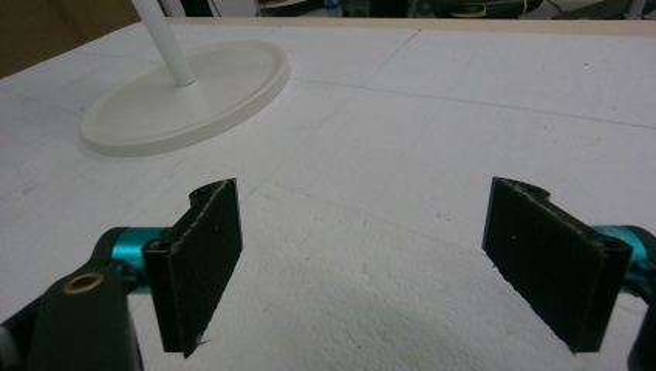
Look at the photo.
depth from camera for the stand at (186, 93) 319 mm
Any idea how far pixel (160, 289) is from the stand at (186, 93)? 295 mm
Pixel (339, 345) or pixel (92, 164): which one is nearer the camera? pixel (339, 345)
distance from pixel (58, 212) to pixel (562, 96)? 355 mm
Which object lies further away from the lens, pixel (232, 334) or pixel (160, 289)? pixel (232, 334)
